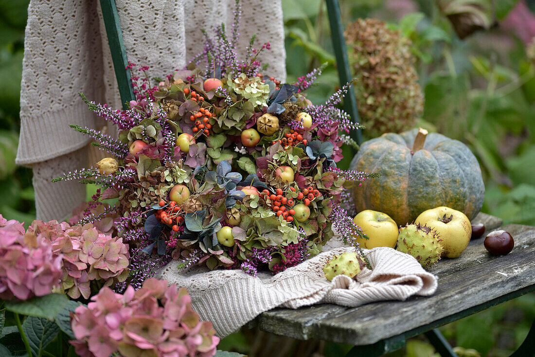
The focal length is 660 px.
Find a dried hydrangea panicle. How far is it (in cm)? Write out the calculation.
Pixel: (383, 76)
Edge pixels: (368, 19), (398, 132)
Apparent span = sqrt((398 - 368)^2 + (132 - 19)^2) = 117 px
True span ≈ 20.7 cm
Depth = focal length * true span / apparent span = 660 * 20.7 / 117 = 116.8 cm
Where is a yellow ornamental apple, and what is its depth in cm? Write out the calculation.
Pixel: (448, 229)
Edge pixels: (430, 209), (465, 248)
Apparent span = sqrt((465 - 430)^2 + (248 - 209)^2) = 52 px
True span ≈ 7.1 cm
Depth = focal length * true span / apparent span = 660 * 7.1 / 52 = 90.1 cm
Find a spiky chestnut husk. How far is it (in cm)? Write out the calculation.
Pixel: (344, 265)
Edge pixels: (323, 271), (363, 260)
Apparent span = sqrt((363 - 323)^2 + (271 - 260)^2) = 41 px
True span ≈ 5.0 cm
Depth = focal length * true span / apparent span = 660 * 5.0 / 41 = 80.5 cm
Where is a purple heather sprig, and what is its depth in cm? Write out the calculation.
Pixel: (115, 114)
Edge pixels: (78, 94), (139, 122)
Apparent span = sqrt((139 - 78)^2 + (122 - 94)^2) = 67 px
True span ≈ 8.5 cm
Depth = focal length * true span / apparent span = 660 * 8.5 / 67 = 83.7 cm
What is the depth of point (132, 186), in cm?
80.2
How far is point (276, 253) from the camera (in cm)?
81.1
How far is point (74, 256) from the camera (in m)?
0.743
